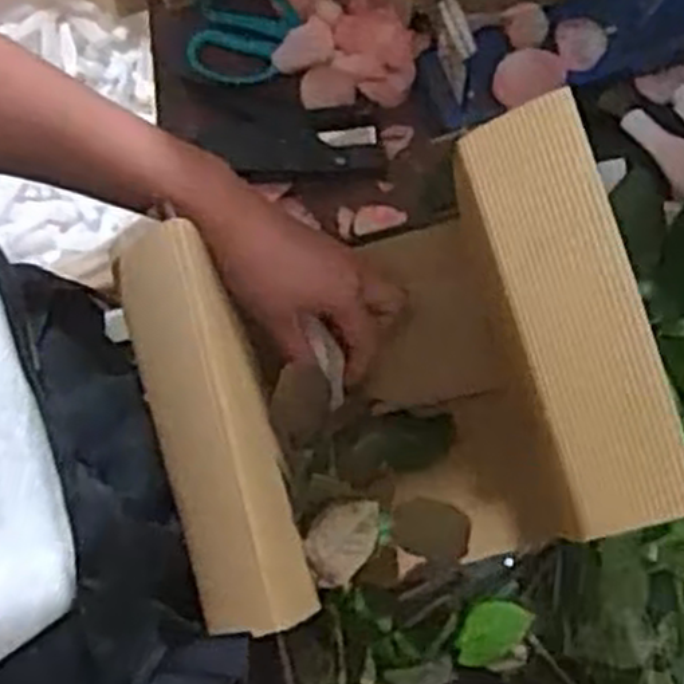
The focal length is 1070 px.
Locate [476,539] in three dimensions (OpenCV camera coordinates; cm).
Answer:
(8.5, 12.4, 67.8)

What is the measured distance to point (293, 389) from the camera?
0.625m

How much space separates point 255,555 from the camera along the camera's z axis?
0.530 m

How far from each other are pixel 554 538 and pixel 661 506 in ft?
0.572

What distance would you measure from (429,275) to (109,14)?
0.971 metres

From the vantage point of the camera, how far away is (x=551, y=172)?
1.745 feet

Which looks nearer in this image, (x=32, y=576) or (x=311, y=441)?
(x=32, y=576)

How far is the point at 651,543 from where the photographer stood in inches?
24.44

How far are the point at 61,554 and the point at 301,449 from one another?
35.0cm

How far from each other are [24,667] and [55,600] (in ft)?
0.089

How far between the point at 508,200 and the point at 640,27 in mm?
252

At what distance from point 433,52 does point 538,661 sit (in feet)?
1.351

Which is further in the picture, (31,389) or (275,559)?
(275,559)

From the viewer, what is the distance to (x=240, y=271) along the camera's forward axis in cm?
62.1

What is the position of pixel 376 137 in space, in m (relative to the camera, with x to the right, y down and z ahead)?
(0.024, -0.143, 0.740)

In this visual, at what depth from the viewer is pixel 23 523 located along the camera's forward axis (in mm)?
324

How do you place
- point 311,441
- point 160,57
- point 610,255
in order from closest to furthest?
point 610,255 → point 311,441 → point 160,57

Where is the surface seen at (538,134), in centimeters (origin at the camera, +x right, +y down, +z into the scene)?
(10.0, -10.5, 53.5)

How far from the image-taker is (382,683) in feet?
2.113

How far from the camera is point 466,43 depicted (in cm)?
66.0

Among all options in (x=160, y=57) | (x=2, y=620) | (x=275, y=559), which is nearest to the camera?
(x=2, y=620)

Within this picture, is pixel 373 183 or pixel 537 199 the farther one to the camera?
pixel 373 183

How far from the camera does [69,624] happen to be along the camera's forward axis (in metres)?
0.310
